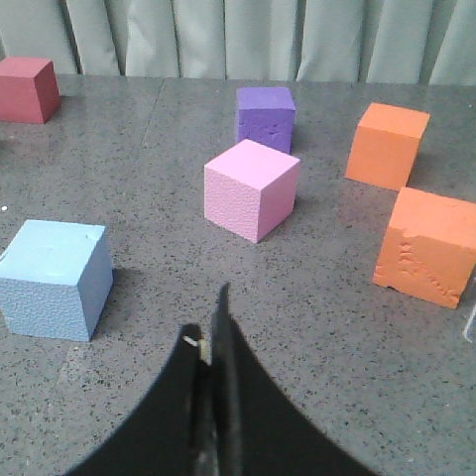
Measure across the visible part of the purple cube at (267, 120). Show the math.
Real size ≈ 6.1 cm
Edge pixels: (236, 120), (294, 120)
Apparent size = 294 - 236 = 58 px
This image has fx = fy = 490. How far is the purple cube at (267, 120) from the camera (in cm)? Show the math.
Depth = focal length * real size / apparent size = 490 * 6.1 / 58 = 51.5 cm
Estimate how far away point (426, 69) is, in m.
0.708
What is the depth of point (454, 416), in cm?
30.6
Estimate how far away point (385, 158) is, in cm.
48.2
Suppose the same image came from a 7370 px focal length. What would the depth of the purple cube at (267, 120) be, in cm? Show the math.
Depth = focal length * real size / apparent size = 7370 * 6.1 / 58 = 775.1 cm
